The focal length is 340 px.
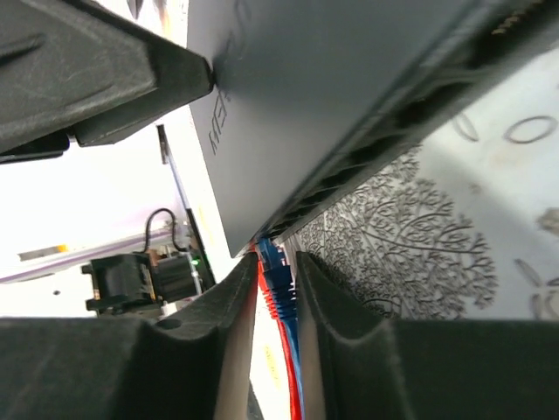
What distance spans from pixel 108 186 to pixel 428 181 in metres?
0.721

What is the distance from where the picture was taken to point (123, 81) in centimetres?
9.9

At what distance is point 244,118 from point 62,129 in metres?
0.099

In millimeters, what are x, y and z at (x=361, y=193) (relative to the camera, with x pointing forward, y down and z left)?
(102, -6, -24)

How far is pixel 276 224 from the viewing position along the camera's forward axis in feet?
0.378

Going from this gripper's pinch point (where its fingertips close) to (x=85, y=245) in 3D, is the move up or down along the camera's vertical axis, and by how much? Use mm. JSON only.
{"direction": "down", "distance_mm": 53}

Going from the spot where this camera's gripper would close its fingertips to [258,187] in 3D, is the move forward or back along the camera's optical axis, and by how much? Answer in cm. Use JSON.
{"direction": "back", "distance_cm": 4.2}

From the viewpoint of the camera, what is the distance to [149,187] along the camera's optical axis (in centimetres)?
73.2

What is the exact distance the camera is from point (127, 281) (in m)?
0.422

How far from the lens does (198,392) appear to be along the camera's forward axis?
56 millimetres

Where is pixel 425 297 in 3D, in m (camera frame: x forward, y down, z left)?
(0.086, 0.021, -0.037)

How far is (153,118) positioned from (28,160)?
0.056 metres

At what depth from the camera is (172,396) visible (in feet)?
0.147

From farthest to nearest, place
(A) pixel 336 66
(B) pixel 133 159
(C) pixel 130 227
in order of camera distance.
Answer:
1. (C) pixel 130 227
2. (B) pixel 133 159
3. (A) pixel 336 66

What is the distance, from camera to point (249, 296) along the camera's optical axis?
0.104 meters

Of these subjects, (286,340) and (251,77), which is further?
(286,340)

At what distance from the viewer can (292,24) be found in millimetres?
68

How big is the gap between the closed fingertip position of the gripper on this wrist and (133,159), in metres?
0.605

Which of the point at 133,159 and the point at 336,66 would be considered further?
the point at 133,159

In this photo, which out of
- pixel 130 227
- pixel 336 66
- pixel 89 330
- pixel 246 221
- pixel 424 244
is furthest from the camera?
pixel 130 227

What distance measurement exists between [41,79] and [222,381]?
105mm

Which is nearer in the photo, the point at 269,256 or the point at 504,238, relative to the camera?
the point at 504,238

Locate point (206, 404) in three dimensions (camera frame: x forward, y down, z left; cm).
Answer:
(6.0, 3.4, 1.3)

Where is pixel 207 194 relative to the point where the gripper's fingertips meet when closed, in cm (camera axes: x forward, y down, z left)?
(19.5, -3.8, 7.1)

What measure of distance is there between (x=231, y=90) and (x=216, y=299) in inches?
2.63

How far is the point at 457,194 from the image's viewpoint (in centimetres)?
7.1

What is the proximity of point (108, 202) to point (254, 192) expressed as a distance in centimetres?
69.8
